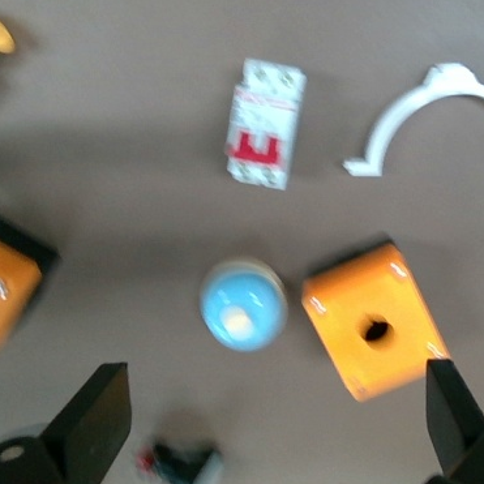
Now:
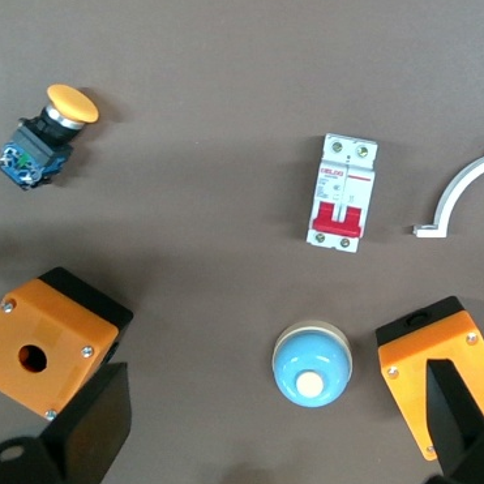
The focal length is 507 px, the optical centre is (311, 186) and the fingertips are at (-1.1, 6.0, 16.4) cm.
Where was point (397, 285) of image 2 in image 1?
[328, 222]
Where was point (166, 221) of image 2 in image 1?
[87, 153]
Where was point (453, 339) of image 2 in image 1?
[383, 278]
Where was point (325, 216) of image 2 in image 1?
[247, 147]
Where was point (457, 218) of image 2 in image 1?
[389, 153]
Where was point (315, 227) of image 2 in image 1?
[237, 159]
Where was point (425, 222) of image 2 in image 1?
[357, 156]
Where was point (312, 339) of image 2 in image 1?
[241, 279]
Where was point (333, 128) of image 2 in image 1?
[259, 55]
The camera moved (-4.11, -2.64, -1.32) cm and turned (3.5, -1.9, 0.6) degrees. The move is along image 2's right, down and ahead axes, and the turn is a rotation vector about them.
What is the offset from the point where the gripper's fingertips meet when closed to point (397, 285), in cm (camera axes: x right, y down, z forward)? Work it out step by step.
Same point in image 1: (328, 222)
Lens distortion: small
Corrected for the turn = (328, 222) rotated by (-3.5, 1.9, -0.6) degrees = (346, 253)
Disparity in x = 346 − 397 = -51 px
Pixels from centre = 346 − 311 = 35 px
Depth = (focal length × move right − pixels from centre × move ahead) ÷ disparity = (507 × (-4.11) − 35 × (-1.32)) ÷ (-51) = (-2083.77 − (-46.2)) ÷ (-51) = -2037.57 ÷ (-51) = 40.0 cm
Right of the camera = (x − centre x) × depth ÷ focal length = (397 − 311) × 40.0 ÷ 507 = 6.8 cm
Down from the camera = (y − centre y) × depth ÷ focal length = (285 − 186) × 40.0 ÷ 507 = 7.8 cm
From the fingertips = (right, down, depth) − fingertips = (6.8, 7.8, 40.0) − (-1.1, 6.0, 16.4) = (7.9, 1.8, 23.6) cm
Between the fingers? no
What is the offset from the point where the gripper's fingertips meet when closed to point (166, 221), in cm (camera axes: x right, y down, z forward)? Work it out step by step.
Same point in image 1: (87, 153)
Lens distortion: small
Corrected for the turn = (87, 153) rotated by (-3.5, 1.9, -0.6) degrees = (107, 186)
Disparity in x = 107 − 166 = -59 px
Pixels from centre = 107 − 311 = -204 px
Depth = (focal length × move right − pixels from centre × move ahead) ÷ disparity = (507 × (-4.11) − (-204) × (-1.32)) ÷ (-59) = (-2083.77 − 269.28) ÷ (-59) = -2353.05 ÷ (-59) = 39.9 cm
Right of the camera = (x − centre x) × depth ÷ focal length = (166 − 311) × 39.9 ÷ 507 = -11.4 cm
Down from the camera = (y − centre y) × depth ÷ focal length = (221 − 186) × 39.9 ÷ 507 = 2.8 cm
From the fingertips = (right, down, depth) − fingertips = (-11.4, 2.8, 39.9) − (-1.1, 6.0, 16.4) = (-10.3, -3.2, 23.5) cm
Between the fingers? no
